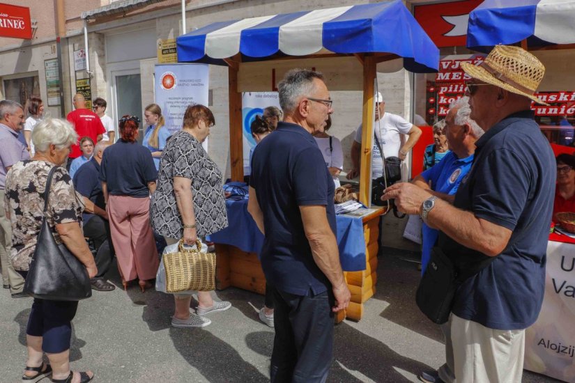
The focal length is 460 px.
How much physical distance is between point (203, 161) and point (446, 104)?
3460 mm

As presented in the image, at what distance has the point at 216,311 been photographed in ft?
13.5

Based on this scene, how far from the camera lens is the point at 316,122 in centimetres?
228

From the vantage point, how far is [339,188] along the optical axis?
424 cm

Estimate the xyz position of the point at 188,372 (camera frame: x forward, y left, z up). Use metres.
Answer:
(3.17, 0.68, -1.24)

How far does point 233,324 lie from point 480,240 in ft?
8.54

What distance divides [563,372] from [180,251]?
8.94 ft

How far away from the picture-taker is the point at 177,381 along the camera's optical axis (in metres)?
3.06

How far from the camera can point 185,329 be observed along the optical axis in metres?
3.80

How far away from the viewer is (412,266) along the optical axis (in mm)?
5363

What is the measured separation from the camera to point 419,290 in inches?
88.8

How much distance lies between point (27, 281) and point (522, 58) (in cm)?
278

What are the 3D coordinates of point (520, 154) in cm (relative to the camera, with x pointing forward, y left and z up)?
(175, -88, 14)

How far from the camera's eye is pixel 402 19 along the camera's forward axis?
383cm

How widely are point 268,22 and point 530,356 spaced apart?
11.4 ft

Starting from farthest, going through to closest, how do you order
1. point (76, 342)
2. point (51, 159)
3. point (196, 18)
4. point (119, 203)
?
point (196, 18) > point (119, 203) > point (76, 342) > point (51, 159)

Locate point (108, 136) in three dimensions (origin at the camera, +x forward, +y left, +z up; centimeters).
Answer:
(809, 313, 96)

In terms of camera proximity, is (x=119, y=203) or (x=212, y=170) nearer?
(x=212, y=170)

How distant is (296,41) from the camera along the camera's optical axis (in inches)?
153

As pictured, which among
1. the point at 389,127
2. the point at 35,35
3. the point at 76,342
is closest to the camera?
the point at 76,342

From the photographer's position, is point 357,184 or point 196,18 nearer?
point 357,184

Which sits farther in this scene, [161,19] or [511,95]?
[161,19]

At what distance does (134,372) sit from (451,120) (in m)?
2.67
